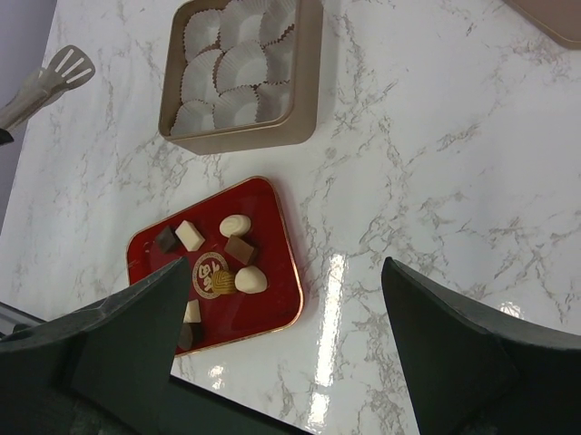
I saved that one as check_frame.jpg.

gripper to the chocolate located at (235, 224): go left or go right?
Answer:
Left.
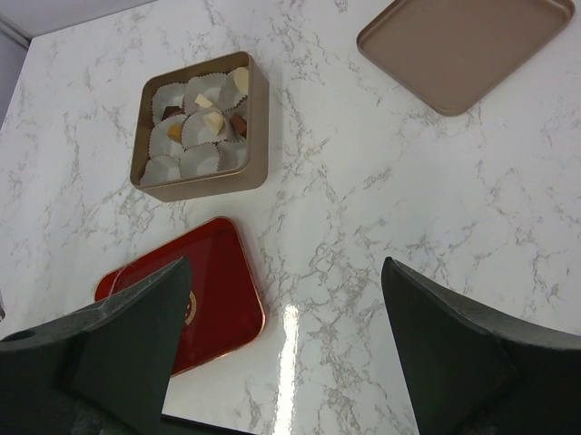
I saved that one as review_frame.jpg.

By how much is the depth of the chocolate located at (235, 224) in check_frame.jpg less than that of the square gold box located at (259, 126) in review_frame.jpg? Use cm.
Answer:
6.3 centimeters.
